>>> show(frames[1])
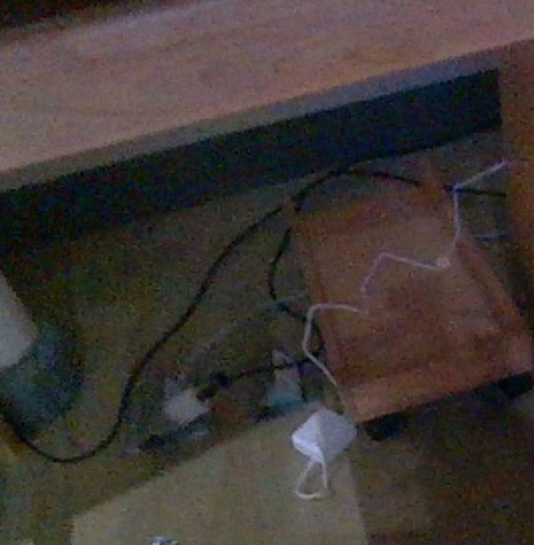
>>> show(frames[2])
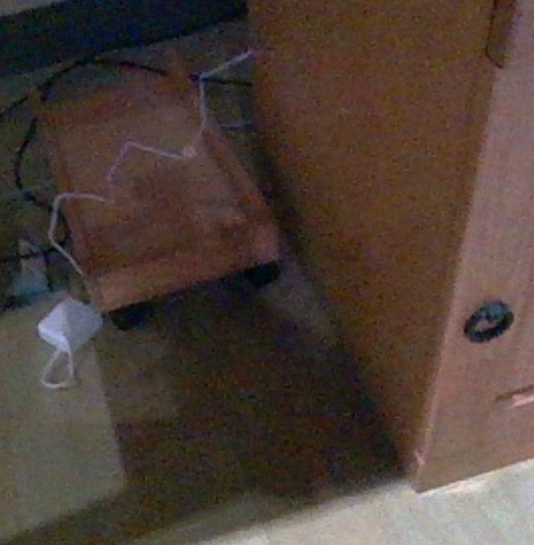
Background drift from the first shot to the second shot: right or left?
left

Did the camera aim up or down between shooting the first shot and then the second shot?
down

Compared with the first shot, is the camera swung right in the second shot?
yes

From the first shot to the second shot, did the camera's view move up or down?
down

